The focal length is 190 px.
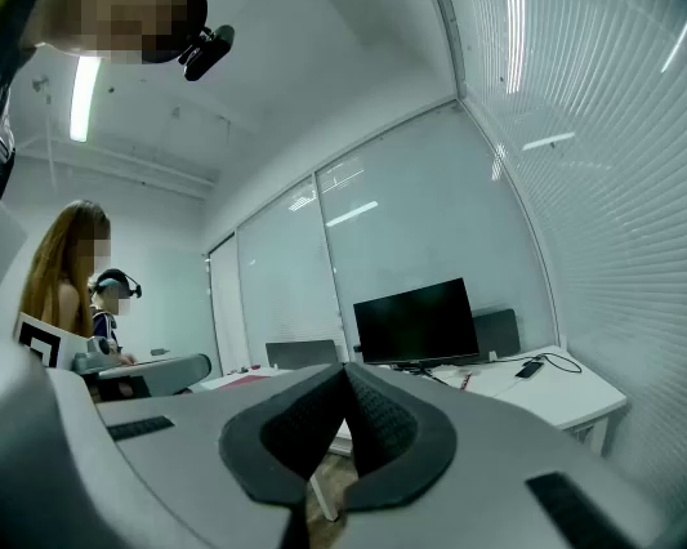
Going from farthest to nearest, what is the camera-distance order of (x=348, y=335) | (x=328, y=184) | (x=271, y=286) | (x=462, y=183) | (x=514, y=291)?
(x=271, y=286) > (x=328, y=184) > (x=348, y=335) > (x=462, y=183) > (x=514, y=291)

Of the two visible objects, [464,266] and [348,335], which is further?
[348,335]

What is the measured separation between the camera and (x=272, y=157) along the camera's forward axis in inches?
74.87

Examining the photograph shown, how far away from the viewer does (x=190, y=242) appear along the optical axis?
2.580 meters

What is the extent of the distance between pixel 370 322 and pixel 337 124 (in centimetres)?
167.1

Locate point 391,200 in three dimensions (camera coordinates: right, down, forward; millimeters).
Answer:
(313, -485, 1201)

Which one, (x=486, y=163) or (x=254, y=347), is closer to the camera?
(x=486, y=163)

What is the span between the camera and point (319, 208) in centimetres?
151.1

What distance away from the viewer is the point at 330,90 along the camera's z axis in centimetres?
153.1

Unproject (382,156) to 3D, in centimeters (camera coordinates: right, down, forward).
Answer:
(27.7, -84.5, 124.4)

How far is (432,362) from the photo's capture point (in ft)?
3.223

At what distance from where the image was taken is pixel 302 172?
1641 millimetres

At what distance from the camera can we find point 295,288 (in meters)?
1.613

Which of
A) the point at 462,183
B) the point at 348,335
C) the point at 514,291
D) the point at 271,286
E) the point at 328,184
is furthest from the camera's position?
the point at 271,286

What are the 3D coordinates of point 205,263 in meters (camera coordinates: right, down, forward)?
(-2.170, -0.160, 2.686)

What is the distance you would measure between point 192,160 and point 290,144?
1.846 meters

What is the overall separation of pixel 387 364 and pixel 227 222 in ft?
8.301

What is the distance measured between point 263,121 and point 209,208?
64.06 inches

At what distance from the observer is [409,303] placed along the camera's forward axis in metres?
0.952

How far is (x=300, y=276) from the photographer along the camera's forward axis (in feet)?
5.203

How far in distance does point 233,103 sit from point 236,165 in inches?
34.13

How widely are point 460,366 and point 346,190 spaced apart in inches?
54.41

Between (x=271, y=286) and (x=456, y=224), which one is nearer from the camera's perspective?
(x=456, y=224)
